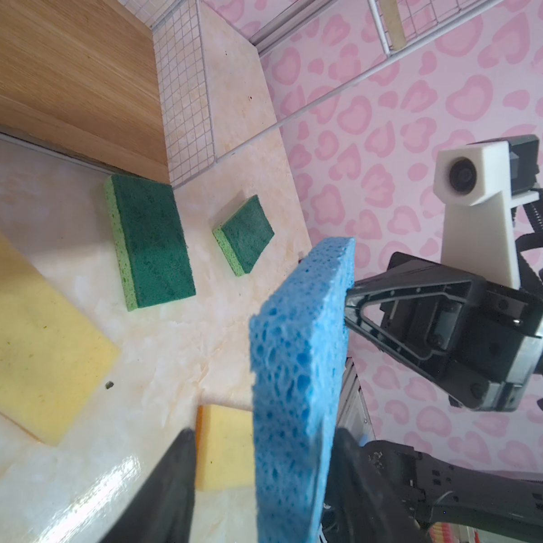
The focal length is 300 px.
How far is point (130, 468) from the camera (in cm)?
24.6
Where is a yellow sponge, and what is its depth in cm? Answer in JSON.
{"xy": [224, 428], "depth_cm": 31.4}
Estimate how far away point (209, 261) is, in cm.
38.2
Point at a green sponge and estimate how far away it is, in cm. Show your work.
Location: (142, 206)
Edges: (136, 176), (162, 302)
Span in the image = √((162 − 136)² + (302 − 176)²) = 129 px
Real span ≈ 11.5 cm
Distance from the camera = focal length × real span ÷ span in the image = 300 × 11.5 ÷ 129 = 26.7 cm
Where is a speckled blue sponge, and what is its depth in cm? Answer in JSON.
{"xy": [299, 338], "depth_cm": 6.5}
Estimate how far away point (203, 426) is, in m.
0.30
